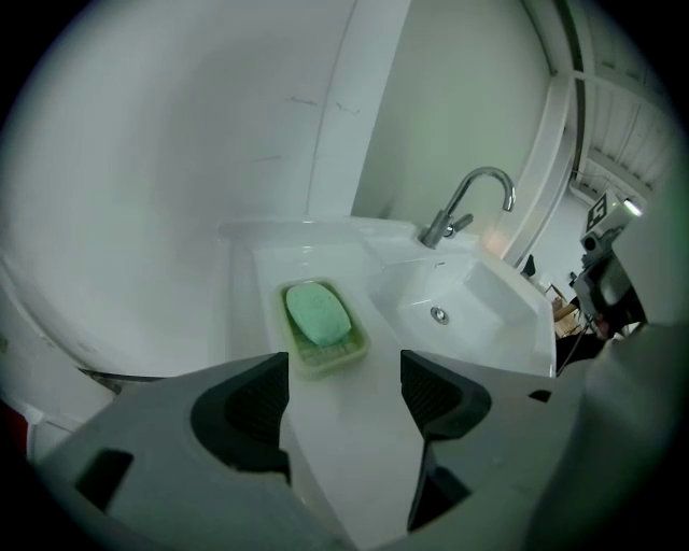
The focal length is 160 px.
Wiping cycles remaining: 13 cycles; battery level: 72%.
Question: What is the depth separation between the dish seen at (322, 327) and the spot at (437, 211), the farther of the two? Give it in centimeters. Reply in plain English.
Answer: The spot at (437, 211) is farther from the camera than the dish seen at (322, 327) by 49 centimeters.

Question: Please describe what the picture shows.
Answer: The picture shows a white washbasin with a curved metal tap and a bar of green soap in a pale green dish, viewed from between the two dark-tipped fingers of a gripper.

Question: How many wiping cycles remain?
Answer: There are 13 wiping cycles remaining.

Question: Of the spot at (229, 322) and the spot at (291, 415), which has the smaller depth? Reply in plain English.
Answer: Out of the spot at (229, 322) and the spot at (291, 415), closest to the camera is the spot at (291, 415).

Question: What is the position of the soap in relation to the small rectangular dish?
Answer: In the dish.

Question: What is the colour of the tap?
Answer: The tap is silver.

